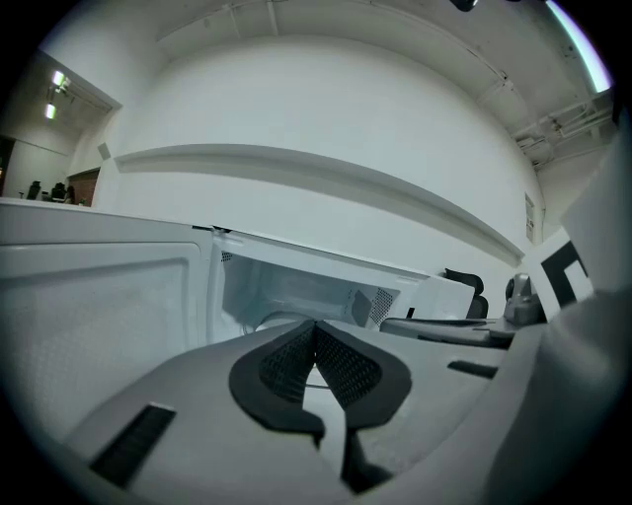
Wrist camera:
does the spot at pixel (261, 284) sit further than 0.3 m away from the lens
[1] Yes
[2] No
1
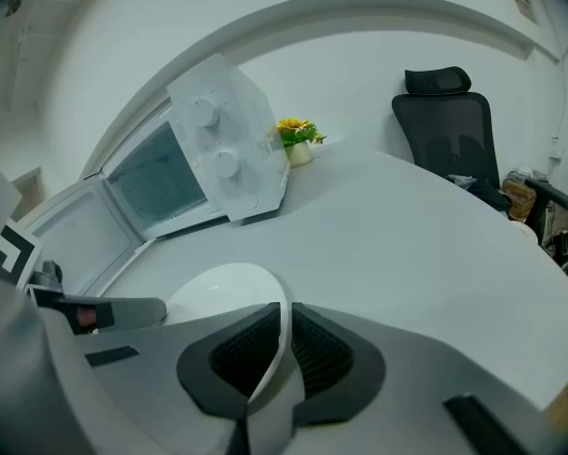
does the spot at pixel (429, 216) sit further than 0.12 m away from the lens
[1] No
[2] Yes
2
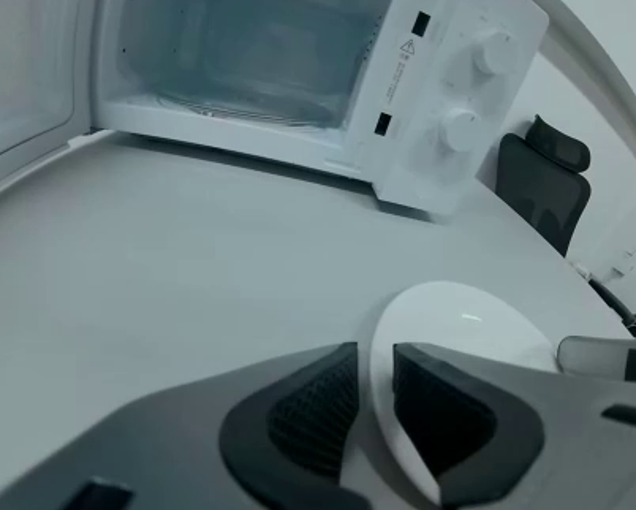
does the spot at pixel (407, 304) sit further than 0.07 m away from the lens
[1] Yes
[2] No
1
